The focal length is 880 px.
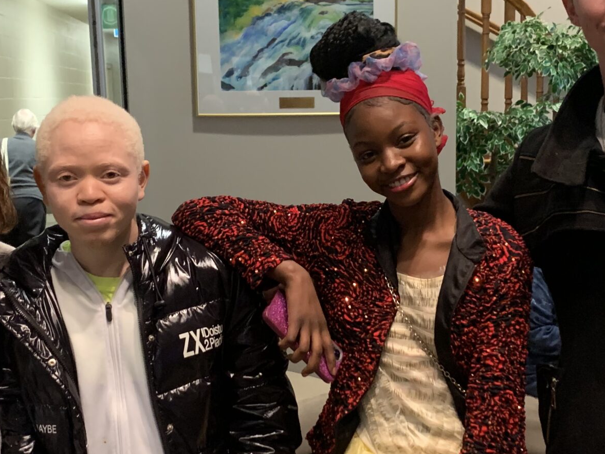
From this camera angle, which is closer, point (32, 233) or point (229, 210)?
point (229, 210)

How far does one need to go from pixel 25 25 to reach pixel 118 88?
4.68 meters

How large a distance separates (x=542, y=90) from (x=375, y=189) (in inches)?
167

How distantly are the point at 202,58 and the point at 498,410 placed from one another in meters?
2.87

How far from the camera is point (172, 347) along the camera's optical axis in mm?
1266

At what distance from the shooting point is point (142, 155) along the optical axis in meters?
1.27

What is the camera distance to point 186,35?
3.76 m

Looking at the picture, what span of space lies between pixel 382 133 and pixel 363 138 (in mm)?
29

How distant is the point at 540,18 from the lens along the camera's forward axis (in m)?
5.15

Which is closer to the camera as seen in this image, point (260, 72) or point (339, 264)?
point (339, 264)

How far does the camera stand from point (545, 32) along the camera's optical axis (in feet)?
14.0

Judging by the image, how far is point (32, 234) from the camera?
204 inches

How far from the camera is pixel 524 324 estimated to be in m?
1.19

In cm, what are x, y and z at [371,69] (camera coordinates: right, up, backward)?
(9, 21, -119)

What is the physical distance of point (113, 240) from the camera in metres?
1.26

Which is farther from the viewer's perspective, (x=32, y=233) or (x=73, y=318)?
(x=32, y=233)

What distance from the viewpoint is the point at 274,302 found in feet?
4.16

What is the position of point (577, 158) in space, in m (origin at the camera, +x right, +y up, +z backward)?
(0.38, 0.09, -1.23)

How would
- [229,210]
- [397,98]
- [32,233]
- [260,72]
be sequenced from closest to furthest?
[397,98]
[229,210]
[260,72]
[32,233]

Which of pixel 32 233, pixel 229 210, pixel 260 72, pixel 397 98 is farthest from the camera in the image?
pixel 32 233

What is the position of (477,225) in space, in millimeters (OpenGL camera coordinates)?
(245, 1, -1230)

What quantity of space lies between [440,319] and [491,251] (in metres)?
0.12

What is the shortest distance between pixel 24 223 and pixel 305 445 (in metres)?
2.65
